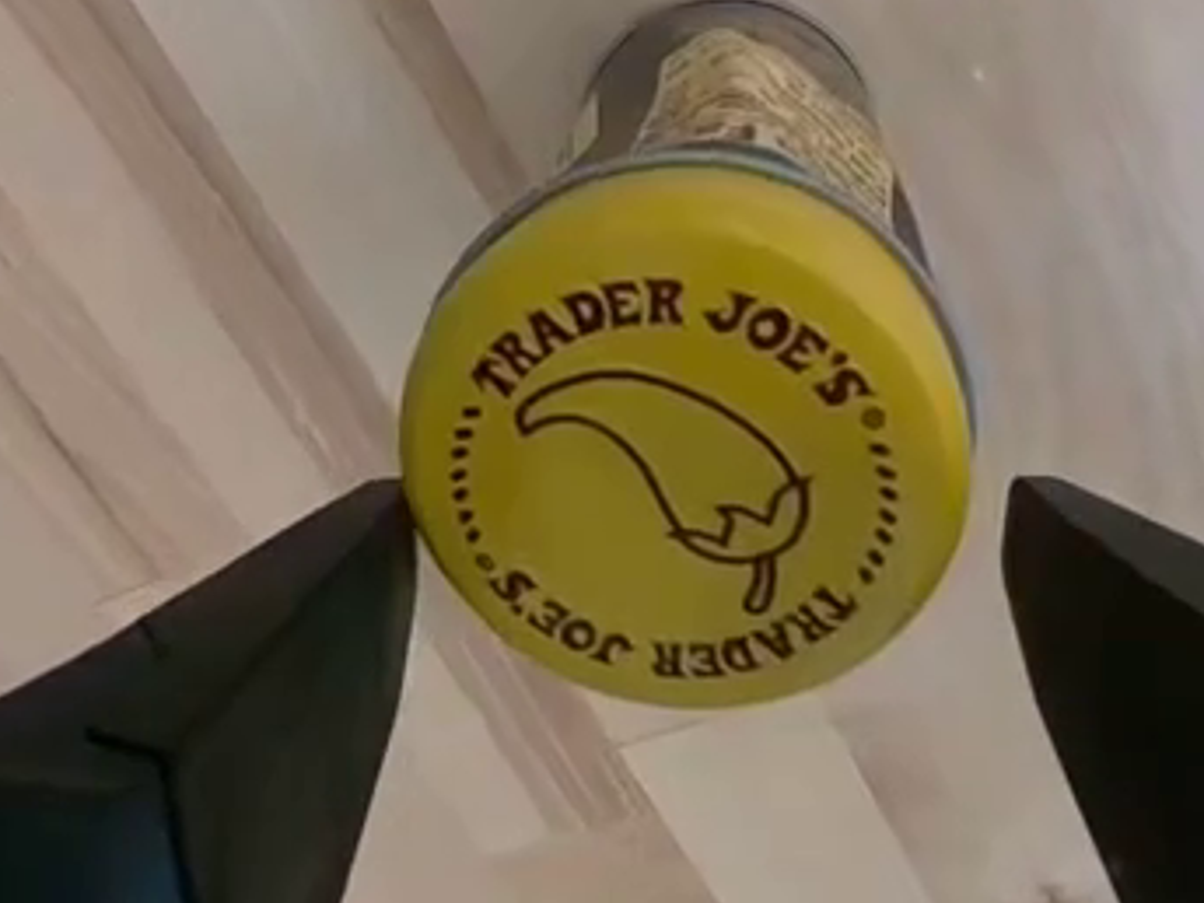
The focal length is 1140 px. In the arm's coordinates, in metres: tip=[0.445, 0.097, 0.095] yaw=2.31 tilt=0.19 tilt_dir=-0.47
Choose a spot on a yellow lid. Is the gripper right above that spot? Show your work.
Yellow lid: pixel (687, 411)
Spot straight below the gripper: (710, 515)
Offset right in the image ≈ -0.002 m
Offset up in the image ≈ 0.018 m
Image right, in the arm's axes = (cos(yaw), sin(yaw)) = (cos(2.31), sin(2.31)) = (-0.674, 0.739)
Image up, in the arm's axes = (-sin(yaw), cos(yaw)) = (-0.739, -0.674)
Move = offset right × image right + offset up × image up = -0.002 × (-0.674, 0.739) + 0.018 × (-0.739, -0.674) = (-0.012, -0.014) m
New position = tip + move = (0.445, 0.097) + (-0.012, -0.014) = (0.433, 0.083) m
Distance to move = √((-0.012)² + (-0.014)²) = 0.018 m
Lined up (within 0.02 m)? 0.018 < 0.02, so yes
